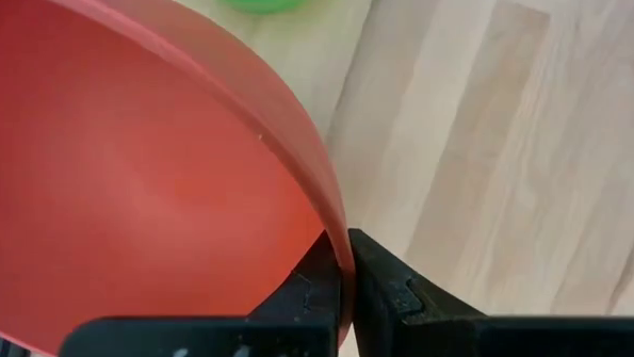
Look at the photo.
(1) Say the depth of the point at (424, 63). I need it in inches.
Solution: 11.6 inches.
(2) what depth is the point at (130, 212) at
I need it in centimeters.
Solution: About 14.7 centimeters.
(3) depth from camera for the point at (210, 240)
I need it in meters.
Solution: Maybe 0.149 meters.
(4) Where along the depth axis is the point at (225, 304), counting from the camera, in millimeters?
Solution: Somewhere near 142 millimeters.
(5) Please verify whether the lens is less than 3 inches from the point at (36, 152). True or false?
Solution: False
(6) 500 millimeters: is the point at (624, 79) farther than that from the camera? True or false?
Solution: False
